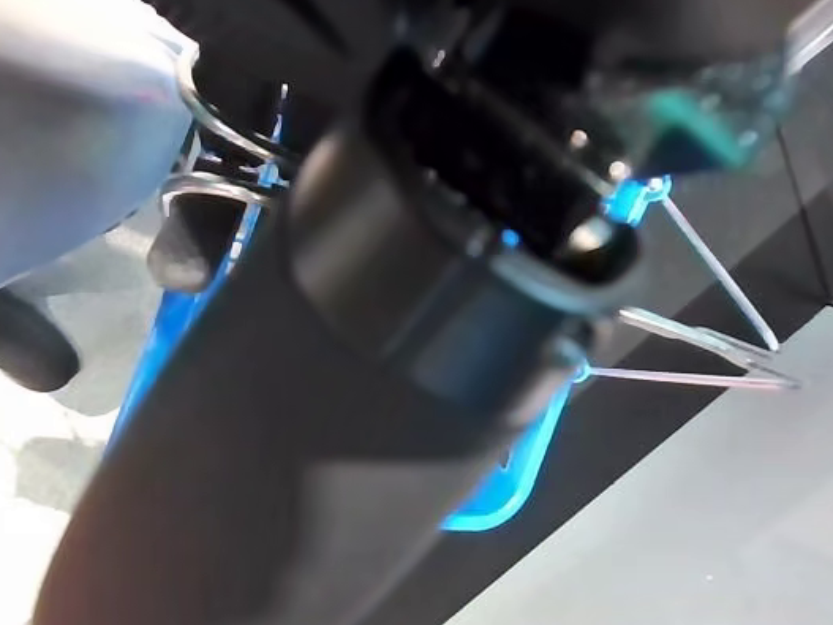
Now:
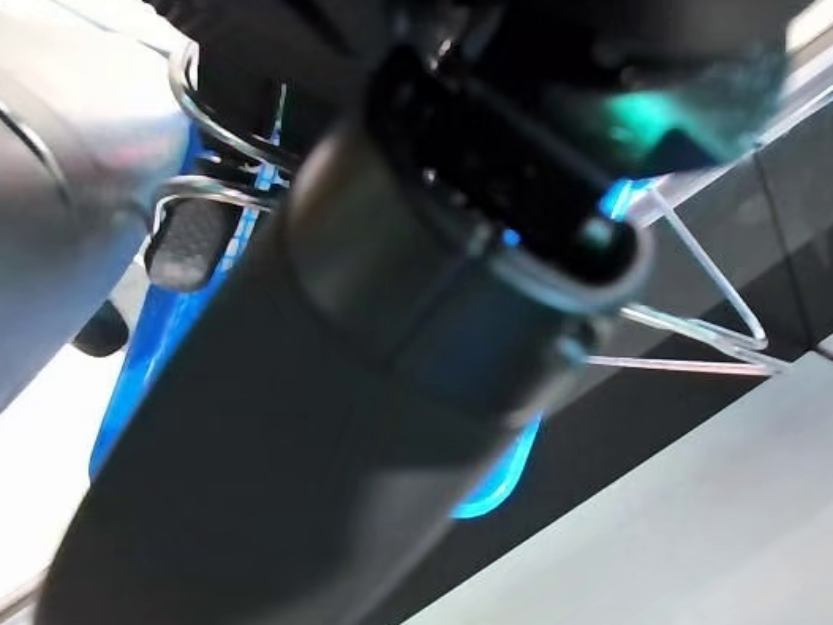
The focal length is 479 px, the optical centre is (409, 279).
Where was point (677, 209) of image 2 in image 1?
hidden
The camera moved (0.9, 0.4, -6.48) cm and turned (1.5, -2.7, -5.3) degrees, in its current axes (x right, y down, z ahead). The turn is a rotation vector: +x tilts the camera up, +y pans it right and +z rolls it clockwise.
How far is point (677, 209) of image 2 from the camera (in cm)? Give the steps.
Same point in image 1: hidden, so can't triangulate
Depth ≈ 50.0 cm
